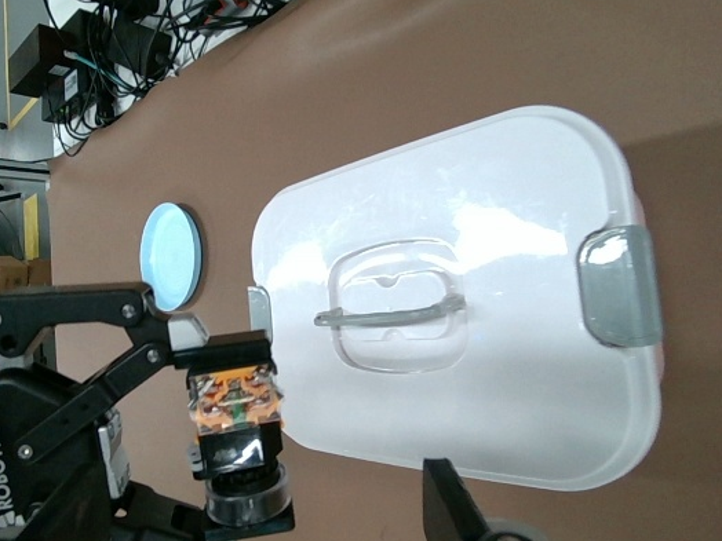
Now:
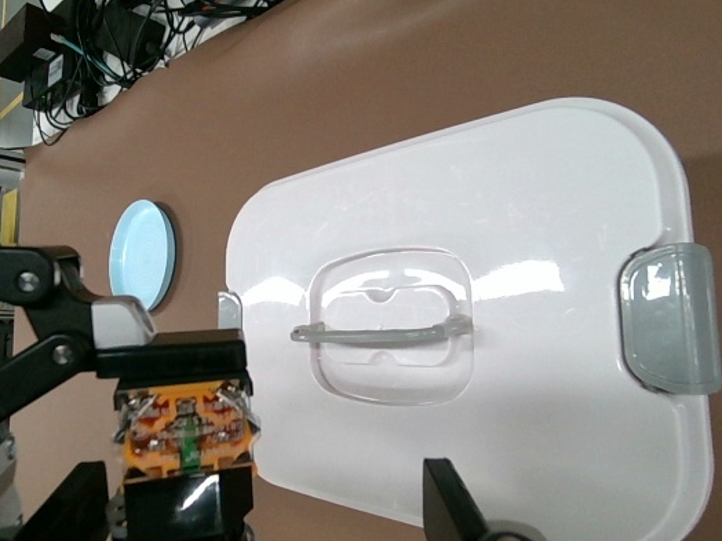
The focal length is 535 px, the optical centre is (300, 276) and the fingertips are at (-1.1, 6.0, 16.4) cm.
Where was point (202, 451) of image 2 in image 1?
[246, 412]
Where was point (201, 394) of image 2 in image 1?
[243, 375]
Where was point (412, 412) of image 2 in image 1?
[420, 378]
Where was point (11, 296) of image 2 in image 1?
[118, 321]
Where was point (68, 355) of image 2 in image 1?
[156, 356]
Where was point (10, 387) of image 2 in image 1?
[122, 379]
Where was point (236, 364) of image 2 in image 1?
[264, 354]
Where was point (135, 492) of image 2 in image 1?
[205, 441]
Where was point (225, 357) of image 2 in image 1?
[257, 350]
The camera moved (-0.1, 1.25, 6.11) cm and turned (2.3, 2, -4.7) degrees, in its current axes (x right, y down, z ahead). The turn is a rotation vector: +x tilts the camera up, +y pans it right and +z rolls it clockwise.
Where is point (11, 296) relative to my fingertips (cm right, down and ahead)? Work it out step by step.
In image 1: (118, 321)
Lens distortion: small
Without the rotation = (118, 321) rotated by (-2.3, -2, 4.7) degrees = (92, 327)
Shift in x = 92 - 11 = 81 px
Pixels from centre = 92 - 300 = -208 px
Depth = (focal length * move right - pixels from centre * move ahead) / shift = (535 * (-0.1) - (-208) * 6.11) / 81 = (-53.5 - (-1270.88)) / 81 = 1217.38 / 81 = 15.0 cm
Right of the camera = (x - centre x) * depth / focal length = (11 - 300) * 15.0 / 535 = -8.1 cm
Down from the camera = (y - centre y) * depth / focal length = (296 - 276) * 15.0 / 535 = 0.6 cm
Offset = (right, down, depth) - fingertips = (-8.1, 0.6, 15.0) - (-1.1, 6.0, 16.4) = (-7.0, -5.4, -1.4) cm
Between the fingers? no
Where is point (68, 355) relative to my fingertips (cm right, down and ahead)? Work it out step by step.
In image 1: (156, 356)
Lens distortion: small
Without the rotation = (156, 356) rotated by (-2.3, -2, 4.7) degrees = (128, 366)
Shift in x = 128 - 68 = 60 px
Pixels from centre = 128 - 300 = -172 px
Depth = (focal length * move right - pixels from centre * move ahead) / shift = (535 * (-0.1) - (-172) * 6.11) / 60 = (-53.5 - (-1050.92)) / 60 = 997.42 / 60 = 16.6 cm
Right of the camera = (x - centre x) * depth / focal length = (68 - 300) * 16.6 / 535 = -7.2 cm
Down from the camera = (y - centre y) * depth / focal length = (355 - 276) * 16.6 / 535 = 2.5 cm
Offset = (right, down, depth) - fingertips = (-7.2, 2.5, 16.6) - (-1.1, 6.0, 16.4) = (-6.1, -3.5, 0.2) cm
Between the fingers? no
